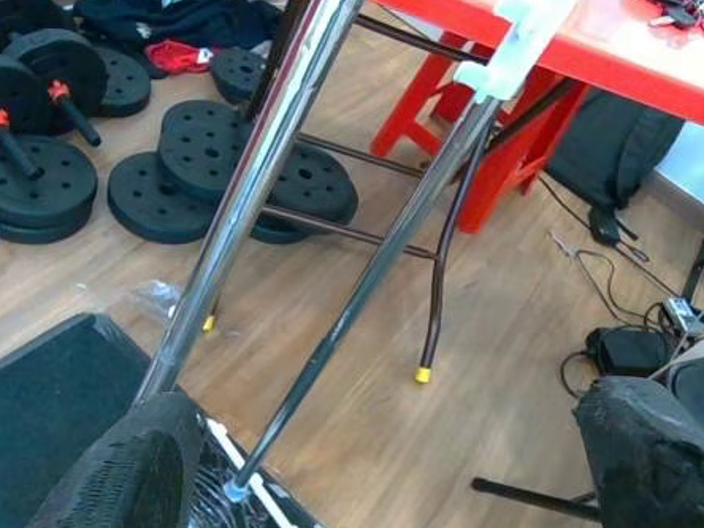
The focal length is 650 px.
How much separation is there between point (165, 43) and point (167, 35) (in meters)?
0.019

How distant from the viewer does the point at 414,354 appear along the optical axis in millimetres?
1142

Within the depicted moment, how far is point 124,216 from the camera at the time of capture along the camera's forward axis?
106.5 cm

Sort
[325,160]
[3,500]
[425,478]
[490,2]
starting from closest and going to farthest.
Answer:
[490,2]
[3,500]
[425,478]
[325,160]

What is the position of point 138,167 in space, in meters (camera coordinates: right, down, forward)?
(-0.373, -0.168, 1.135)

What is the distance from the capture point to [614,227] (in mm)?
1558

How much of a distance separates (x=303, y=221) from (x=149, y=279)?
0.267 m

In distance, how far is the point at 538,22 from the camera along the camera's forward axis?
1.318 ft

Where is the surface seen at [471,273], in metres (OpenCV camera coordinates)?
(0.248, 0.021, 1.335)

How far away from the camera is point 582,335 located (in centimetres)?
133.9

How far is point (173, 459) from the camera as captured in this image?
0.284 feet

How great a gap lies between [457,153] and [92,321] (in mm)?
694

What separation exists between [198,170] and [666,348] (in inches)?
40.15

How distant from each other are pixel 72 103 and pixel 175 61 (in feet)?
1.166

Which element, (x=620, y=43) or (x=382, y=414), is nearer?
(x=620, y=43)

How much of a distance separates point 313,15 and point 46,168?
2.803 feet

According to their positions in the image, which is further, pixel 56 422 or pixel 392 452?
pixel 392 452

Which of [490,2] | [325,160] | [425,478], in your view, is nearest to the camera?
[490,2]

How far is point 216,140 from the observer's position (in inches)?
47.62

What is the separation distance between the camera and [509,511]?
100.9cm

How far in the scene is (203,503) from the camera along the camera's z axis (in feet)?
2.527

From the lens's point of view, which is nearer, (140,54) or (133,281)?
(133,281)

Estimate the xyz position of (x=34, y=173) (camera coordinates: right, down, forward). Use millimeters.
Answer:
(-484, -137, 986)
